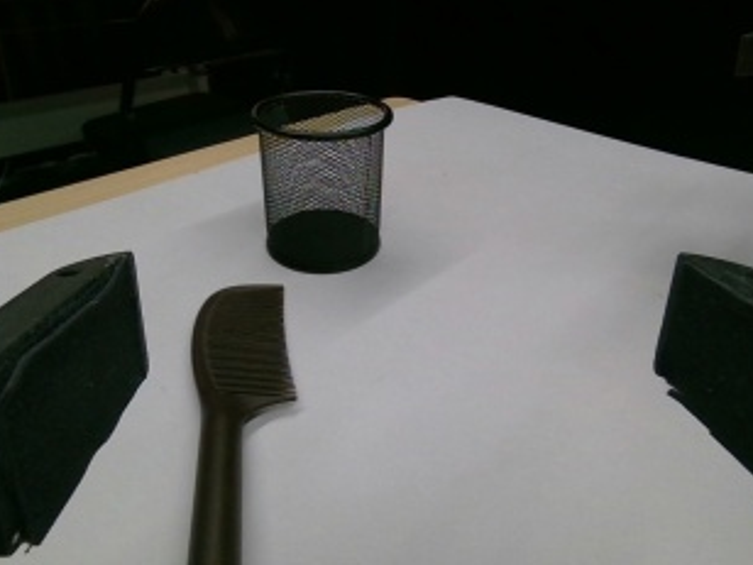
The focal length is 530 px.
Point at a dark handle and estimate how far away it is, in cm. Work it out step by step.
Pixel: (216, 490)
Opposite edges: (197, 487), (240, 490)
Size in the image = sqrt((240 - 197)^2 + (490 - 487)^2) = 43 px
Actual size ≈ 1.7 cm
Depth = focal length * actual size / size in the image = 530 * 1.7 / 43 = 21.0 cm
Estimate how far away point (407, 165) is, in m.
0.522
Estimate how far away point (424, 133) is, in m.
0.600
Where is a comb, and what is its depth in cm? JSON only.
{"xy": [238, 346], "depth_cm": 29.1}
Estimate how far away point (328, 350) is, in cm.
29.8
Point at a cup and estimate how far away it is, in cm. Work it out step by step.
Pixel: (333, 228)
Opposite edges: (322, 91), (322, 272)
Size in the image = 272 - 91 = 181 px
Actual size ≈ 12.8 cm
Depth = focal length * actual size / size in the image = 530 * 12.8 / 181 = 37.5 cm
